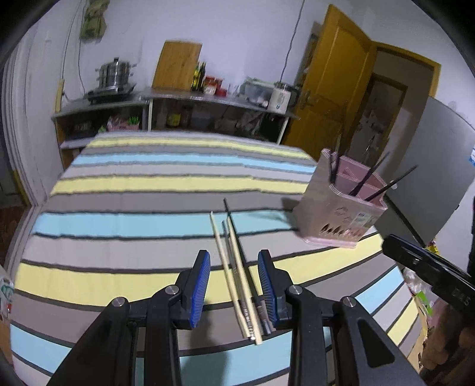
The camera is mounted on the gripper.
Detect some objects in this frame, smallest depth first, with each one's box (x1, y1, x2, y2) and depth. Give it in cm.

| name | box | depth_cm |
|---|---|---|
| wooden chopstick | [227, 216, 262, 345] | 17.7 |
| wooden chopstick | [210, 211, 250, 338] | 21.3 |
| pink plastic utensil holder | [293, 149, 387, 248] | 26.3 |
| wooden cutting board | [152, 41, 202, 91] | 103.2 |
| glass bottle | [198, 62, 206, 92] | 115.4 |
| glass bottle | [191, 62, 200, 91] | 122.3 |

